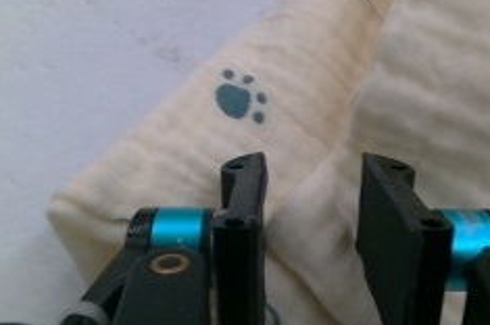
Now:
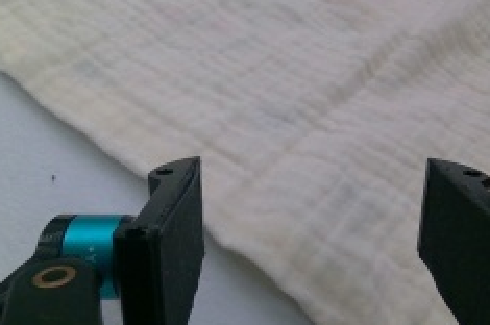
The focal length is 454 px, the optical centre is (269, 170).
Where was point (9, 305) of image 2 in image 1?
on the gripper
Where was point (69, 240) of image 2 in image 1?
on the gripper
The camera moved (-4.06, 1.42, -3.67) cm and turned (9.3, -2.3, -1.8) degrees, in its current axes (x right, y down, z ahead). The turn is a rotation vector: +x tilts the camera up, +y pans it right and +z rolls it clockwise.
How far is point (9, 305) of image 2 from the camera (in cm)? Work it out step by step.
Same point in image 1: it moves with the camera, so can't triangulate
Depth by eye ≈ 5.9 cm
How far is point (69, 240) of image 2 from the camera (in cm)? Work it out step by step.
Same point in image 1: it moves with the camera, so can't triangulate
Depth by eye ≈ 7.5 cm
